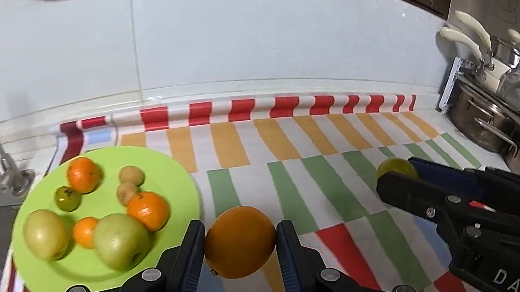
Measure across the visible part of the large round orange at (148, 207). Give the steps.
True size ≈ 4.0 cm
Endpoints: (132, 195), (166, 222)
Size in pixels = √((166 - 132)² + (222 - 195)²) = 43 px
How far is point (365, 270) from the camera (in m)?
0.211
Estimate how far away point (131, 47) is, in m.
0.312
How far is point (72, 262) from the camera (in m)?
0.195
